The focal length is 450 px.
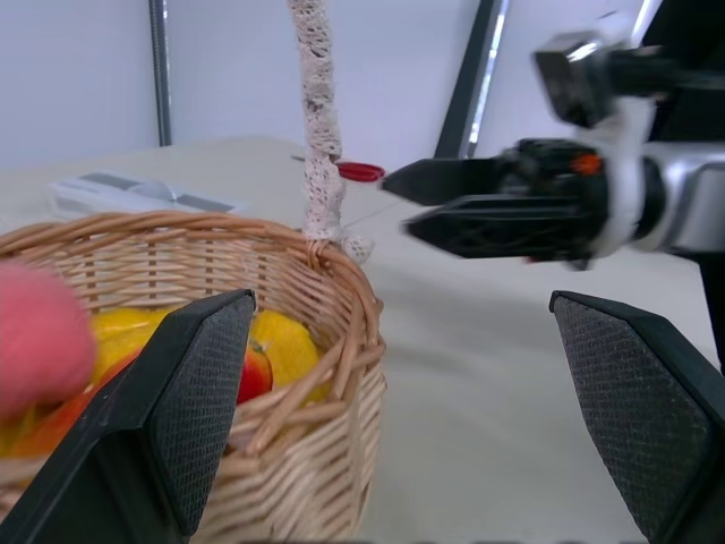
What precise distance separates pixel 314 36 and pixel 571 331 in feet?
0.521

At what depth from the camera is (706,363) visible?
6.5cm

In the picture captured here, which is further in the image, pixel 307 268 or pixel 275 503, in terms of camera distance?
pixel 307 268

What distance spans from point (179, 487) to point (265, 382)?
0.402 ft

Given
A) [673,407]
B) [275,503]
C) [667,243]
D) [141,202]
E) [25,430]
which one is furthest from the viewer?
[141,202]

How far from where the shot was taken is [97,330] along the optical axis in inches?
9.13

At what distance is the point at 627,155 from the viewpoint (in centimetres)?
19.8

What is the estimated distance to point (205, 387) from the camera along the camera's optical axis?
7.4 cm

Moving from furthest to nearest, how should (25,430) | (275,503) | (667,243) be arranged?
1. (667,243)
2. (25,430)
3. (275,503)

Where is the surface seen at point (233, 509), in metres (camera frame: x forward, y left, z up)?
(0.120, 0.035, -0.064)

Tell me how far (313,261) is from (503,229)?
9.8 cm

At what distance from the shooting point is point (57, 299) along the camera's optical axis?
176 mm

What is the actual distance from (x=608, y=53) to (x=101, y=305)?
281 millimetres

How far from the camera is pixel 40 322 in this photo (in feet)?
0.550

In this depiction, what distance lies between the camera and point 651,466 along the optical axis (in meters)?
0.068

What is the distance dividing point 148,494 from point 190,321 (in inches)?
1.04

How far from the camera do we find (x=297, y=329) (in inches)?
9.33

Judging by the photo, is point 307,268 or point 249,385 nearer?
point 249,385

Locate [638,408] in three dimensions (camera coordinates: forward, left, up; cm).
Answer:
(7.1, -4.4, -2.2)

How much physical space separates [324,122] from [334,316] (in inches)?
3.71

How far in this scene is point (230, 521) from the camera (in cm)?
12.1

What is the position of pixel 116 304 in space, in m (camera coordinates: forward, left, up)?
(0.256, 0.142, -0.018)

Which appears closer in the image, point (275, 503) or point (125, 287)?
point (275, 503)
